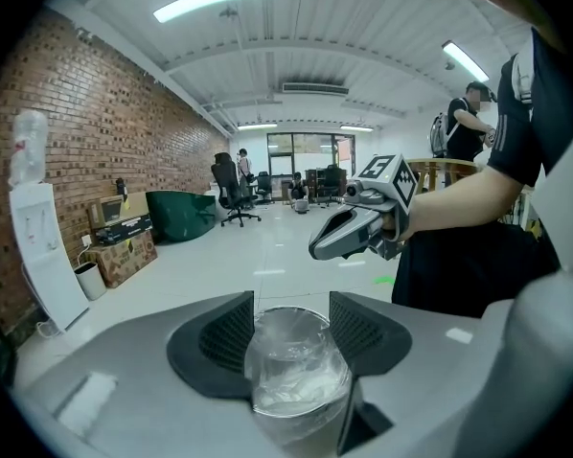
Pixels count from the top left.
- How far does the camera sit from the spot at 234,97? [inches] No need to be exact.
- 99 in
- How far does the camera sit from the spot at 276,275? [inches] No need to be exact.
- 40 in
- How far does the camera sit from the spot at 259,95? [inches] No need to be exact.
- 100 in
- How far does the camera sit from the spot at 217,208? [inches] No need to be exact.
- 101 in
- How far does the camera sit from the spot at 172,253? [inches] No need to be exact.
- 54 in
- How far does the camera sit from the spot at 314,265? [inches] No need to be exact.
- 43 in
